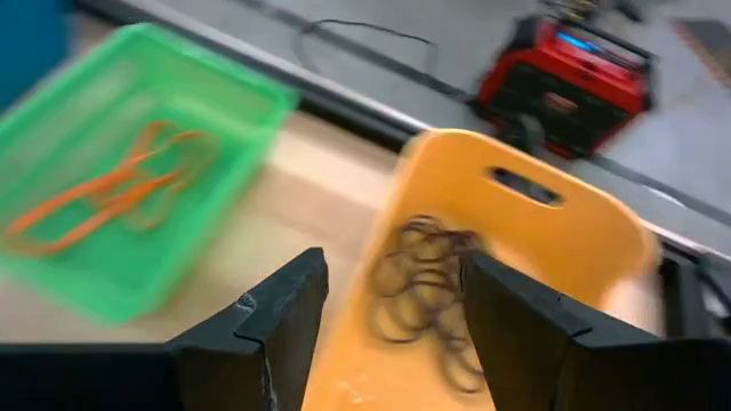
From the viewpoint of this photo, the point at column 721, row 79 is 204.1 centimeters away.
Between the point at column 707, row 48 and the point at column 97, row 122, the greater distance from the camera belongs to the point at column 707, row 48.
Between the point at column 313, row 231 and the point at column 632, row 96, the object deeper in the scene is the point at column 632, row 96.
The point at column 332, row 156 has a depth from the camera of 27.9 centimeters.
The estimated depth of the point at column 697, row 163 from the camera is 166.1 centimeters.
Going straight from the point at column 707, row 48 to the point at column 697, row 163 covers 103.4 centimeters.
